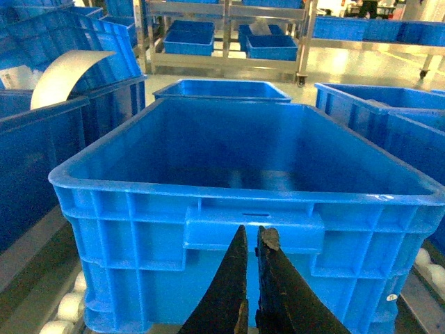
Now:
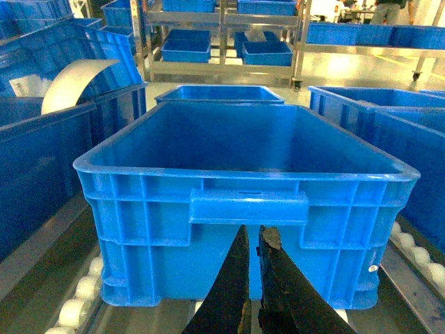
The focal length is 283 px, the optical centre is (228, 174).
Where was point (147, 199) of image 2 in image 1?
[134, 219]
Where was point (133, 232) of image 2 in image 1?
[119, 253]
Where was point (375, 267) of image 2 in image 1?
[394, 296]
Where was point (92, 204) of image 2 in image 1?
[72, 222]
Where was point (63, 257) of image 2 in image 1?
[47, 269]
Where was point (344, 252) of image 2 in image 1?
[361, 281]
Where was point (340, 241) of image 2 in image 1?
[357, 269]
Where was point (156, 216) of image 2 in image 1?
[145, 237]
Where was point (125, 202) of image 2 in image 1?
[110, 221]
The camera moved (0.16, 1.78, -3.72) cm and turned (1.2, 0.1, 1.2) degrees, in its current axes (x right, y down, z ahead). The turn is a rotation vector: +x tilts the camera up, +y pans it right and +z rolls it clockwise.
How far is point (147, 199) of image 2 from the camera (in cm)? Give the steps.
Same point in image 1: (134, 219)
Lens distortion: small
With the camera's turn undone = (134, 219) rotated by (-1.2, -0.1, -1.2) degrees = (134, 227)
Disparity in y = 227 − 199 = 28 px
Pixels from centre = 227 − 174 = 53 px
Depth = (focal length × move down − pixels from centre × move ahead) / disparity = (283 × 1.78 − 53 × (-3.72)) / 28 = (503.74 − (-197.16)) / 28 = 700.9 / 28 = 25.0 cm
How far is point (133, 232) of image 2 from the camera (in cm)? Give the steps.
Same point in image 1: (119, 253)
Lens distortion: small
With the camera's turn undone = (119, 253) rotated by (-1.2, -0.1, -1.2) degrees = (120, 262)
Disparity in y = 262 − 232 = 30 px
Pixels from centre = 262 − 174 = 88 px
Depth = (focal length × move down − pixels from centre × move ahead) / disparity = (283 × 1.78 − 88 × (-3.72)) / 30 = (503.74 − (-327.36)) / 30 = 831.1 / 30 = 27.7 cm
